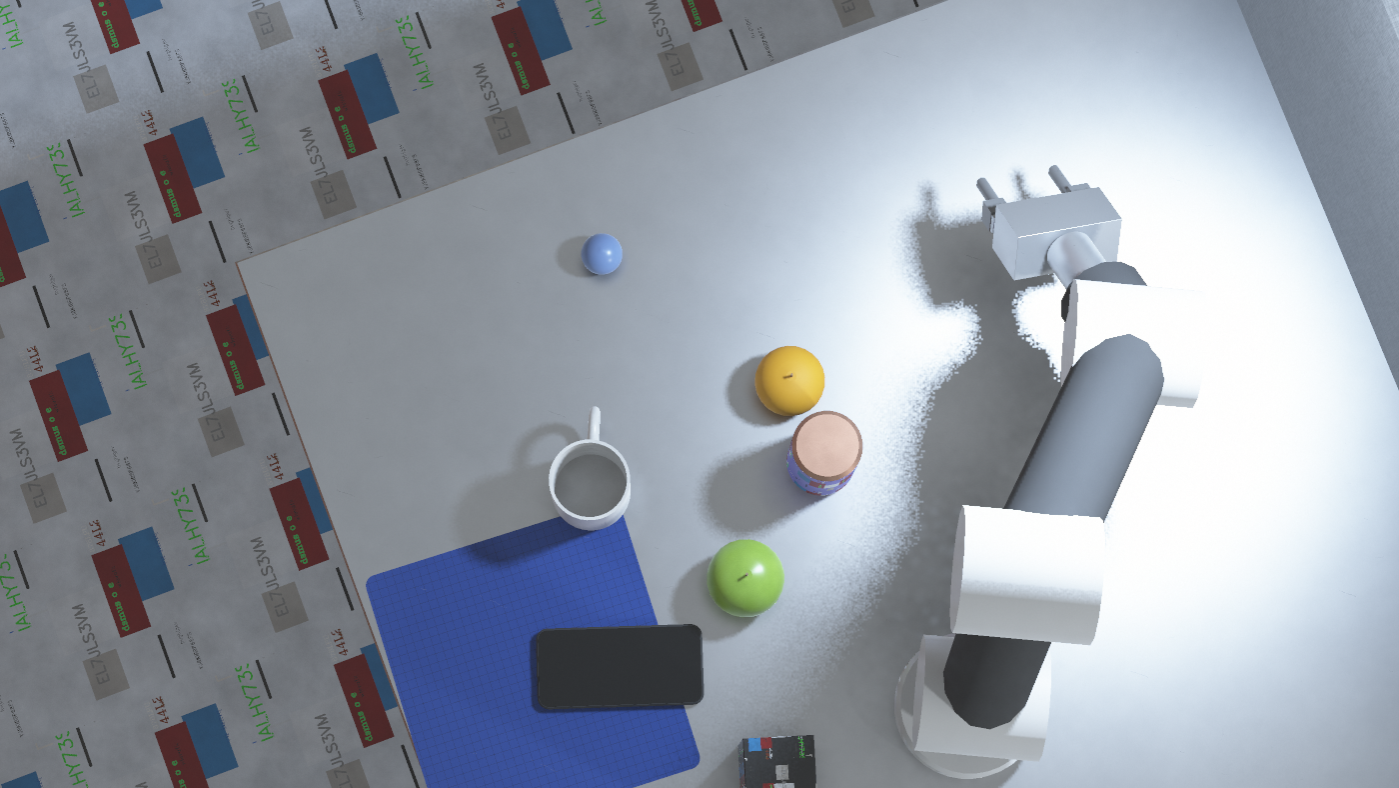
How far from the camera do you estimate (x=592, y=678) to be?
10.266ft

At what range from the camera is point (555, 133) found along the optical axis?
13.166ft

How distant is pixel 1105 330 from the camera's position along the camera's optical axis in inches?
112.70

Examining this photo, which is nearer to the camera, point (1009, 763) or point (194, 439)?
point (1009, 763)

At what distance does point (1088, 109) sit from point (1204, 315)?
41.6 cm

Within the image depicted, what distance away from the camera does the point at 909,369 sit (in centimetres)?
318.6

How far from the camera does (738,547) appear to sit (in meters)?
3.101

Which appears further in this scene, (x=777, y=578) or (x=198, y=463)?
(x=198, y=463)

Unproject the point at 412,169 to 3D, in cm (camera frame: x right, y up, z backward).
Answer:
(-34.8, 27.2, -400.4)

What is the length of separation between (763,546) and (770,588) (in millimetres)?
42

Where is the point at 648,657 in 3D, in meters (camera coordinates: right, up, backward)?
(-0.049, -0.250, -3.133)

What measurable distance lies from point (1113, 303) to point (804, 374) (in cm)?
36.6

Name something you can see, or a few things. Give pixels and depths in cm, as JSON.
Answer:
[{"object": "can", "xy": [824, 452], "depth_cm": 305.0}, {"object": "ball", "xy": [602, 253], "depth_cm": 315.7}]

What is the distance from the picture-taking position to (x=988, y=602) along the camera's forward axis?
2.658 m

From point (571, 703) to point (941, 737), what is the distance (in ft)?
1.239

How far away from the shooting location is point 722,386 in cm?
318.0

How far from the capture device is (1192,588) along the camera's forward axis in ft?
10.365
